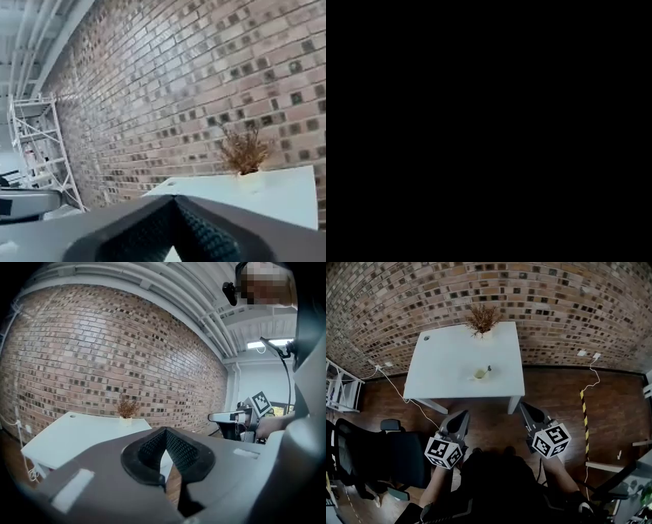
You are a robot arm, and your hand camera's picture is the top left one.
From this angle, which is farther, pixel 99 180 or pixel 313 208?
pixel 99 180

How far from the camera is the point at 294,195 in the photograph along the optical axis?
0.481 metres

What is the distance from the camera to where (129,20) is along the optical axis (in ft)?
3.625

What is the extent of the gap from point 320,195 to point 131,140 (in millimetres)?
1197

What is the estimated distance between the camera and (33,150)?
229.4 cm

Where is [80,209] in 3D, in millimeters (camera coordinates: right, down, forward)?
(-1266, 1215, 2529)

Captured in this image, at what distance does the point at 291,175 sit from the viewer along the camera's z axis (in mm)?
602

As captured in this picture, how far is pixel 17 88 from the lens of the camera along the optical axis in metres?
3.188

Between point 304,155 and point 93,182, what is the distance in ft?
6.745

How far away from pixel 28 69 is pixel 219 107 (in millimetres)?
3230

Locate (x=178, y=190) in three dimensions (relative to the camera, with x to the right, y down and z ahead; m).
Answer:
(0.078, 0.305, 0.884)

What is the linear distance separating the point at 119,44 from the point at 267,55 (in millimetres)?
1039

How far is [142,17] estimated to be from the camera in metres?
1.020

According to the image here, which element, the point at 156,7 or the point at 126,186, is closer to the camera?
the point at 156,7

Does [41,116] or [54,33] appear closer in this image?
[54,33]

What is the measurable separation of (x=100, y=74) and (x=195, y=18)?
989 mm

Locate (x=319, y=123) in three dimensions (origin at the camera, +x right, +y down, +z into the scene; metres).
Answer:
(0.609, -0.014, 0.546)

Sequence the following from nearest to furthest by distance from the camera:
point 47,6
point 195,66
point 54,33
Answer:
point 195,66 → point 47,6 → point 54,33

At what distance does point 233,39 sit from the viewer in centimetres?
69.5

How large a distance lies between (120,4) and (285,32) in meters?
1.165

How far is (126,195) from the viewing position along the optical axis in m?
1.575

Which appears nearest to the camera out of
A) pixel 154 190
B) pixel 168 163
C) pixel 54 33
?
pixel 154 190

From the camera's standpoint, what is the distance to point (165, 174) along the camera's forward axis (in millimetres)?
1172
